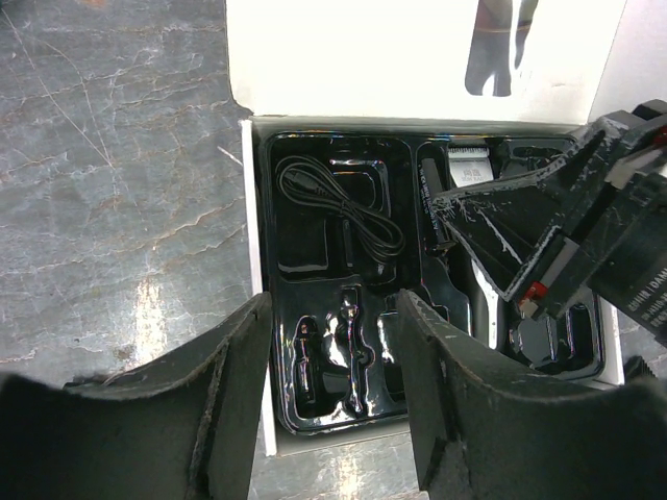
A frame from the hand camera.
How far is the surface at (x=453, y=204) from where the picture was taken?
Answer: Relative to the camera, the surface at (x=453, y=204) sits at a depth of 23.8 centimetres.
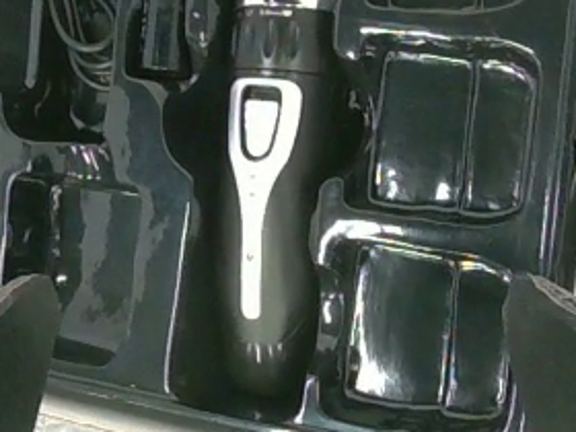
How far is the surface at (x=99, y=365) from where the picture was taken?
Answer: Relative to the camera, the surface at (x=99, y=365) sits at a depth of 27.0 centimetres.
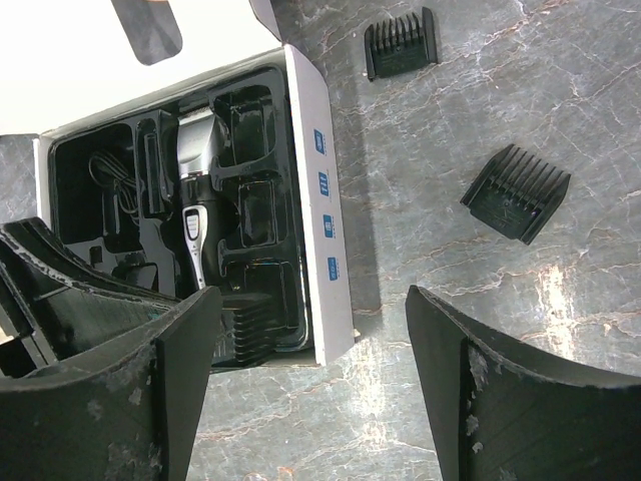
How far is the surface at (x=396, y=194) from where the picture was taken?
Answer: Relative to the camera, the surface at (x=396, y=194) sits at a depth of 28.2 centimetres.
